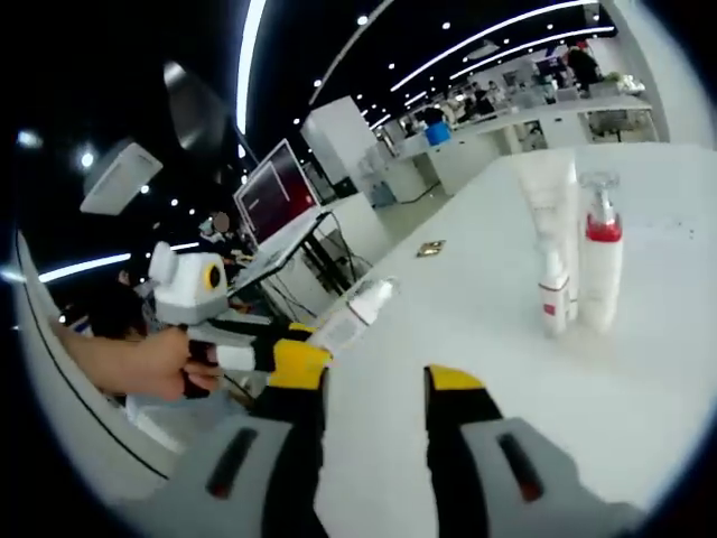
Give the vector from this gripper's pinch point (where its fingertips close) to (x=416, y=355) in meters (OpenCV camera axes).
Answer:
(0.047, 0.074, 0.178)

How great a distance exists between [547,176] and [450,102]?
5785 mm

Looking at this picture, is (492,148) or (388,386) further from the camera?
(492,148)

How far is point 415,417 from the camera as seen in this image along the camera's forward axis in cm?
22.3

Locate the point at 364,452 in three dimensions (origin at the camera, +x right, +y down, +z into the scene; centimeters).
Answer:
(-1.2, 22.2, 20.8)

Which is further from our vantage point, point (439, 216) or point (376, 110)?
point (376, 110)

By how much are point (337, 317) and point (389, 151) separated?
167.58 inches

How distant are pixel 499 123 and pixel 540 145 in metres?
1.536

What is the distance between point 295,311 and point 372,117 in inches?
200.89

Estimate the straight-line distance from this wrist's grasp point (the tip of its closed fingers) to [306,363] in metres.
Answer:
0.080

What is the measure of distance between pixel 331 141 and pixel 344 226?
10.043ft

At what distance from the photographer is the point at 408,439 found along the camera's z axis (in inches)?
7.91

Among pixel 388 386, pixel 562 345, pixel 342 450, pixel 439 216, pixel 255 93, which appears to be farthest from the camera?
pixel 255 93

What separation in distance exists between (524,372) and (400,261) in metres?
0.407

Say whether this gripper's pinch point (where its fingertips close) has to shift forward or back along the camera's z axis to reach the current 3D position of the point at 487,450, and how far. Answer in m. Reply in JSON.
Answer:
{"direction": "back", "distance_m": 0.083}

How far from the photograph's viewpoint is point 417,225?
9.365ft

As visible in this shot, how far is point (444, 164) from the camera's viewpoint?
2752 millimetres

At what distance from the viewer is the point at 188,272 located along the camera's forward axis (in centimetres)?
16.1

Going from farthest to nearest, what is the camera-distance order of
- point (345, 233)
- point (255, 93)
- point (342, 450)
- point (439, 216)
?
point (255, 93), point (345, 233), point (439, 216), point (342, 450)

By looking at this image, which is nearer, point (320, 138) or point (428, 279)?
point (428, 279)

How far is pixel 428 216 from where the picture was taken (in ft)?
9.575

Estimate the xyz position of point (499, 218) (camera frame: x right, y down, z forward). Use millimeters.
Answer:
(288, -103, 483)

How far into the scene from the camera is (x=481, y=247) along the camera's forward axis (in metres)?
0.434

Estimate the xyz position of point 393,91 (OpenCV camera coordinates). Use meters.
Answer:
(0.455, -4.057, 4.475)

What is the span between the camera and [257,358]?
0.160m

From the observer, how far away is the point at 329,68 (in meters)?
2.784

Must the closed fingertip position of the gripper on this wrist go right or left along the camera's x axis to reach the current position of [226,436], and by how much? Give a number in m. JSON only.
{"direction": "left", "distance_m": 0.053}
